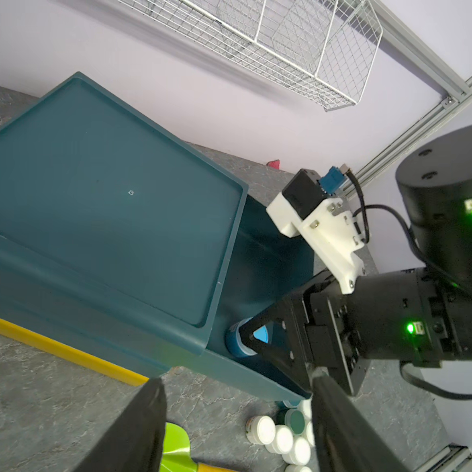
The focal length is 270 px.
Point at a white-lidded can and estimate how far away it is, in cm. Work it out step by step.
Pixel: (260, 426)
Endpoints: (245, 430), (275, 430)
Span in the image = 275 - 245 = 30 px
Real span ≈ 4.4 cm
Distance = focal length * real span / span in the image = 270 * 4.4 / 30 = 39.6 cm
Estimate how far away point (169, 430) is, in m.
0.351
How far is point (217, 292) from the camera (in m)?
0.230
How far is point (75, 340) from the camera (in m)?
0.254
